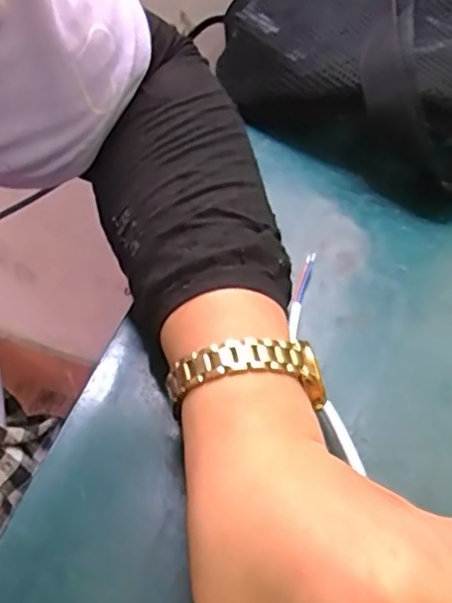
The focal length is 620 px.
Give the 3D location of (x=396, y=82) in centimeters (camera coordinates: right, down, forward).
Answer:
(9.3, -11.9, 33.3)

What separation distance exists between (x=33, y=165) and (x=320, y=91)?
17.3 cm

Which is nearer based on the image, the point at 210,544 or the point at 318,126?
the point at 210,544

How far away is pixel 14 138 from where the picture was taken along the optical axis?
0.891 ft

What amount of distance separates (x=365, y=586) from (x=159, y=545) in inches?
4.32

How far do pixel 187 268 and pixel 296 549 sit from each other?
0.122 m

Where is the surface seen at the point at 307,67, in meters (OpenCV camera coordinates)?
(0.050, -0.141, 0.374)

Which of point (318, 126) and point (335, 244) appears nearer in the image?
point (335, 244)

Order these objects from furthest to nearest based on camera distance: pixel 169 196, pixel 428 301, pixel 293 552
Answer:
pixel 428 301 > pixel 169 196 > pixel 293 552

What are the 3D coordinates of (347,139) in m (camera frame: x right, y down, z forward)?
(0.074, -0.098, 0.370)

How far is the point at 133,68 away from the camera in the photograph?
0.298m

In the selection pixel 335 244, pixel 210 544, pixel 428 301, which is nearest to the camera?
pixel 210 544

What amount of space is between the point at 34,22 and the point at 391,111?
0.188 meters

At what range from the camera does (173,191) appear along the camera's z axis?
27.7cm

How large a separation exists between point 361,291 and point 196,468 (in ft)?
0.491

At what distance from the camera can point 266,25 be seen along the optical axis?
40.8cm

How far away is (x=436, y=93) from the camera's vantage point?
337 mm

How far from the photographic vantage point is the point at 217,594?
7.21 inches

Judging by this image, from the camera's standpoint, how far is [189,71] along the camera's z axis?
317 mm

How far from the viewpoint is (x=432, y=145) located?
34.2 centimetres

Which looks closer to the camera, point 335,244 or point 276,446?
point 276,446

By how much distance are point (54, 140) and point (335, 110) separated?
16.8cm

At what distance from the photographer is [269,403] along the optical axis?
0.709ft
